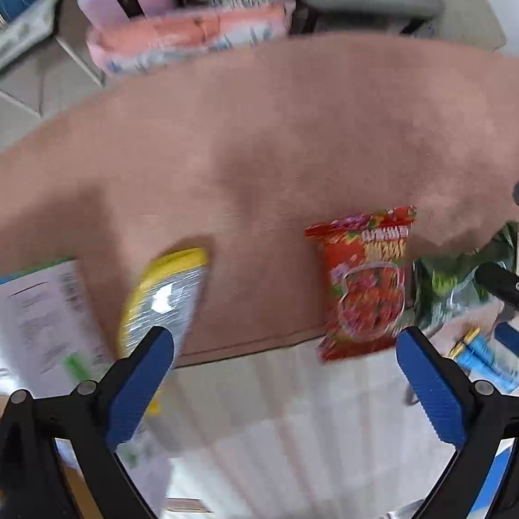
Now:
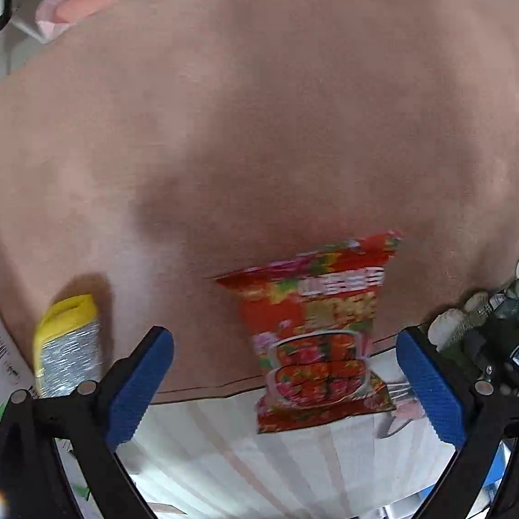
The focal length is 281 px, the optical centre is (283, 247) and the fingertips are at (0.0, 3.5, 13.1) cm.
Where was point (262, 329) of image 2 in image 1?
[338, 262]
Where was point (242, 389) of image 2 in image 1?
[306, 337]
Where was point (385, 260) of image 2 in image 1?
[408, 224]
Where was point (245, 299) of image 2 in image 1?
[326, 243]
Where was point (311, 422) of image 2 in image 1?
[363, 352]
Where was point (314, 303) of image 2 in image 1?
[370, 245]
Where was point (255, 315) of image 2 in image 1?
[334, 253]
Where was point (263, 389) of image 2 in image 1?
[322, 334]
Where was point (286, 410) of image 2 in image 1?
[346, 339]
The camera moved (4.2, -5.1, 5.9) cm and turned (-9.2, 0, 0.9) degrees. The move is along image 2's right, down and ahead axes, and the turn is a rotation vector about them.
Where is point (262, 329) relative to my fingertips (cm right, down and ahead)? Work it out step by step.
Same point in image 1: (338, 262)
Lens distortion: small
Without the rotation = (338, 262) rotated by (9.2, 0, -0.9) degrees = (338, 216)
Disparity in y = 216 − 329 = -113 px
Pixels from centre = 216 − 247 = -31 px
Depth = (focal length × move down − pixels from centre × move ahead) / disparity = (281 × (-5.1) − (-31) × 5.9) / (-113) = (-1433.1 − (-182.9)) / (-113) = -1250.2 / (-113) = 11.1 cm
Right of the camera = (x − centre x) × depth / focal length = (262 − 283) × 11.1 / 281 = -0.8 cm
Down from the camera = (y − centre y) × depth / focal length = (329 − 247) × 11.1 / 281 = 3.2 cm
From the fingertips = (right, down, depth) − fingertips = (-0.8, 3.2, 11.1) − (0.0, 3.5, 13.1) = (-0.8, -0.3, -2.0) cm
Between the fingers? yes
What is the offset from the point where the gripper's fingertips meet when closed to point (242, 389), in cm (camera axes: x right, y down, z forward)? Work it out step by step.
Same point in image 1: (306, 337)
Lens distortion: too large to triangulate
Estimated depth ≈ 14.9 cm
Right of the camera ≈ -2.4 cm
Down from the camera ≈ 8.3 cm
From the fingertips = (right, down, depth) − fingertips = (-2.4, 8.3, 14.9) − (0.0, 3.5, 13.1) = (-2.4, 4.8, 1.8) cm
Between the fingers? no
